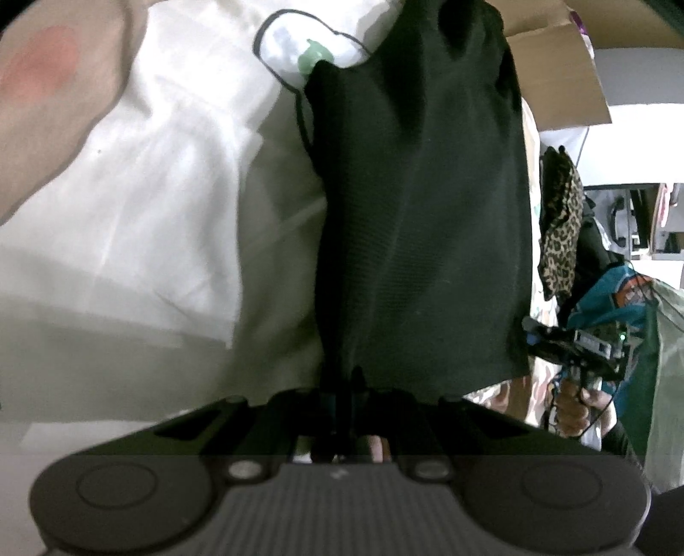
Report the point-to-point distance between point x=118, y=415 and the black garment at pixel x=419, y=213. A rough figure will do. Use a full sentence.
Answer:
Point x=118, y=415 and the black garment at pixel x=419, y=213 sit about 20 cm from each other.
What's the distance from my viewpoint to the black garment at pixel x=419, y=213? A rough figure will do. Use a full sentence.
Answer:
From the lens, the black garment at pixel x=419, y=213 is about 19 cm away.
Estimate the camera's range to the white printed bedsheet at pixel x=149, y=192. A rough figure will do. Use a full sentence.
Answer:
Measured from the camera, the white printed bedsheet at pixel x=149, y=192 is 9 cm away.
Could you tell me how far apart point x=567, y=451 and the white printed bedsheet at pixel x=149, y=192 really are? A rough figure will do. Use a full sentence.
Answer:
The estimated distance from the white printed bedsheet at pixel x=149, y=192 to point x=567, y=451 is 15 cm.
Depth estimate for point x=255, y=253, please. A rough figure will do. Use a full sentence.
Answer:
The estimated depth of point x=255, y=253 from the camera is 13 cm.
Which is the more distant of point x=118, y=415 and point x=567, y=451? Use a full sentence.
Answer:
Out of point x=118, y=415 and point x=567, y=451, the one further from the camera is point x=118, y=415.
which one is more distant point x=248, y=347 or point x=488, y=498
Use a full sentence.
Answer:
From the camera's viewpoint, the farther of point x=248, y=347 and point x=488, y=498 is point x=248, y=347.
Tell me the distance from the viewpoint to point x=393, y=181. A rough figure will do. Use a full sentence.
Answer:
From the lens, point x=393, y=181 is about 15 cm away.
